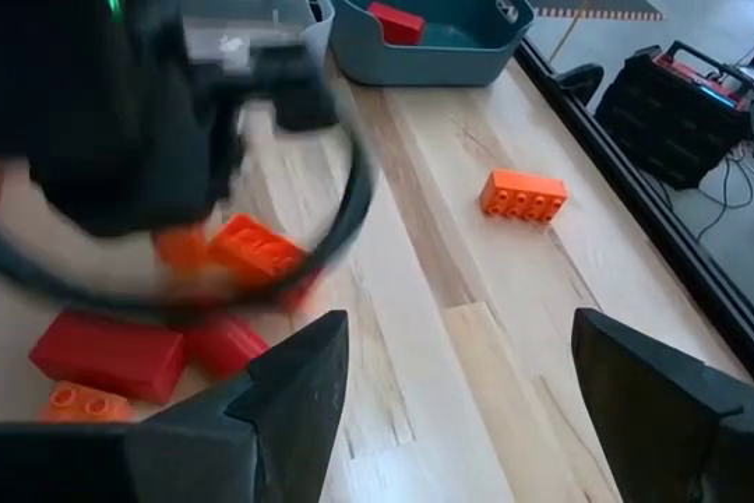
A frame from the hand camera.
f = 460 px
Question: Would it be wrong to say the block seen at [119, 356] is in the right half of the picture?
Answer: Yes

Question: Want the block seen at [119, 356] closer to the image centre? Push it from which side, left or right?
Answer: Left

